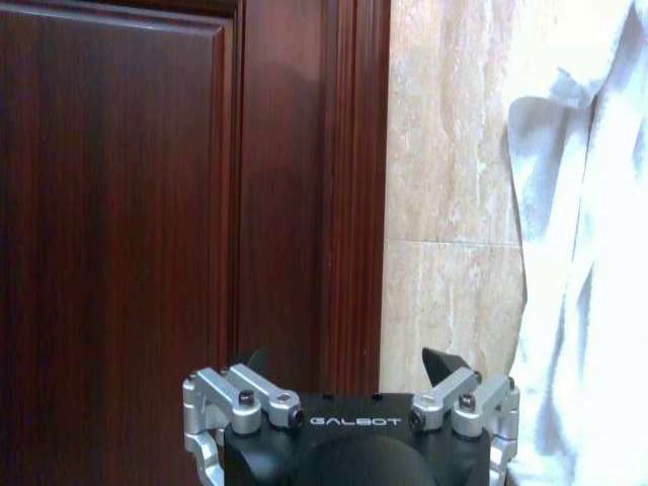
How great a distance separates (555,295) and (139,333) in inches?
23.80

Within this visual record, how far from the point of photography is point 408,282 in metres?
0.433

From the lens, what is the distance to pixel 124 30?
1.554ft

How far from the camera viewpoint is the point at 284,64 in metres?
0.501

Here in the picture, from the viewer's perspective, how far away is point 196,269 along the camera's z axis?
19.66 inches

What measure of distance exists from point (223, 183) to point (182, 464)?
13.01 inches

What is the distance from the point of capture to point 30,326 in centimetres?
47.5

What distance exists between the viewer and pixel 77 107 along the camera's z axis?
0.470 metres

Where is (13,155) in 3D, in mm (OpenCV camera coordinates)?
(-444, -94, 462)

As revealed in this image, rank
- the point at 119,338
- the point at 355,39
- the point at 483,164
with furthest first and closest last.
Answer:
the point at 119,338 > the point at 483,164 > the point at 355,39

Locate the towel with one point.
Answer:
(582,252)

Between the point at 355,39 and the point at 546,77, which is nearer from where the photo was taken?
the point at 355,39

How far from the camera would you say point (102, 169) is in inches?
18.80

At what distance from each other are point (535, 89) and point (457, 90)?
112 mm

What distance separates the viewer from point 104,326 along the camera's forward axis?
0.488 meters

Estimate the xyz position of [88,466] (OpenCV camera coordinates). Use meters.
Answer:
(-0.364, 0.250, 0.493)

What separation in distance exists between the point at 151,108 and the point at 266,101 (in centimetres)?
16.8

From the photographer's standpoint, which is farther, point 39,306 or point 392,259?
point 39,306
